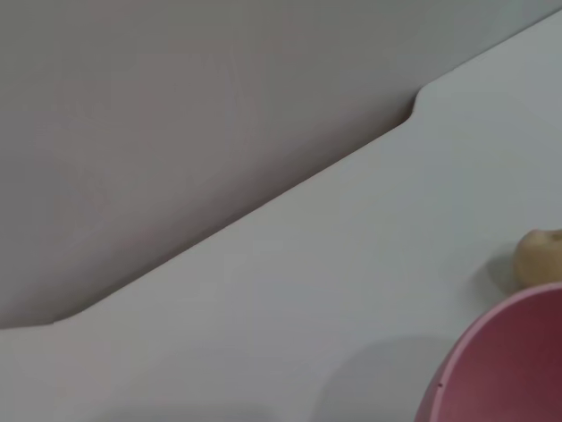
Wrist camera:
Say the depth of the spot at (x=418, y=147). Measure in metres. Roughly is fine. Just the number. 0.44
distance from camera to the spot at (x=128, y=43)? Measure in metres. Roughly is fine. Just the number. 0.27
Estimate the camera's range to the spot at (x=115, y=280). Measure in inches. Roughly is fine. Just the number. 15
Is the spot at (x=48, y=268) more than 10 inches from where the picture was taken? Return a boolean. true
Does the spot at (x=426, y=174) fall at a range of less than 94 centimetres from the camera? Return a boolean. true
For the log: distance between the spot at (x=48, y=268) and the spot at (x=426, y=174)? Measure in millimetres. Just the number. 276
